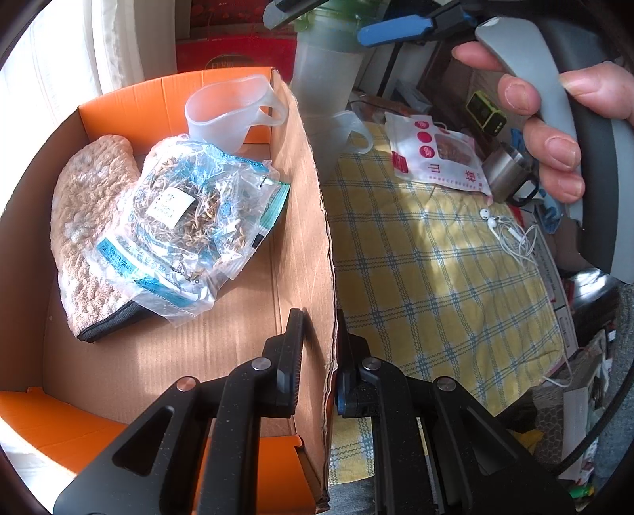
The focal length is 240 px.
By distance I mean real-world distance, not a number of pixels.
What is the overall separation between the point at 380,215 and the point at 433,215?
0.288 ft

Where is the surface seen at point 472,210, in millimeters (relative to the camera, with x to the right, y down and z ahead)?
(268, -71, 335)

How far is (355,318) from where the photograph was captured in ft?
0.746

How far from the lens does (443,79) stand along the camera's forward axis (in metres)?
0.715

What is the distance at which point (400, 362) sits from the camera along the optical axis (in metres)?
0.214

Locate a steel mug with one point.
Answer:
(507, 174)

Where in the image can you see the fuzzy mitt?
[87, 221]

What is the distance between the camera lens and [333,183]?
304 mm

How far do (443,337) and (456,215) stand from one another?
0.626 feet

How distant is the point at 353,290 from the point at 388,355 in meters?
0.076

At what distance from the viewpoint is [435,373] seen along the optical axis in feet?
0.692

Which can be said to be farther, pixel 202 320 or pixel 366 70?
pixel 366 70

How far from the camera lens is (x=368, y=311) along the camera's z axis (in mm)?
233

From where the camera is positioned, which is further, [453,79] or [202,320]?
[453,79]

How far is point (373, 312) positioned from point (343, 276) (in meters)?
0.047

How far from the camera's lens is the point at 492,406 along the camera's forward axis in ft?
0.634

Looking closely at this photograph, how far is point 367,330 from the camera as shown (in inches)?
8.81

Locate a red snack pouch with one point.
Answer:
(436, 155)

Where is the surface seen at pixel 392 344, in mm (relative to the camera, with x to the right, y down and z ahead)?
(83, 90, 221)

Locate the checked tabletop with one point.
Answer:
[436,277]
